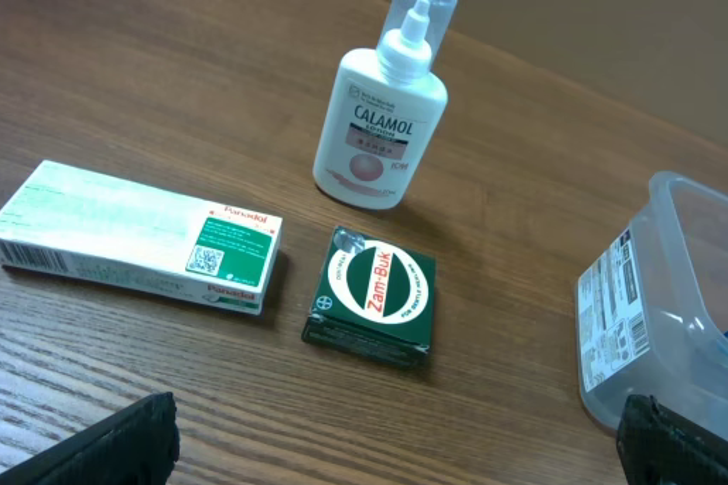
Tell me the sideways distance I'd have to cover to line up with the container seen at column 708, row 266. Use m.
Right: 0.209 metres.
Fingertips: closer than 0.091 metres to the white-and-green carton seen at column 86, row 225?
No.
Please state the horizontal and vertical adjustment that aligns the gripper's axis with the calamol bottle seen at column 389, row 96. Use m.
Left: 0.006 metres; up: 0.041 metres.
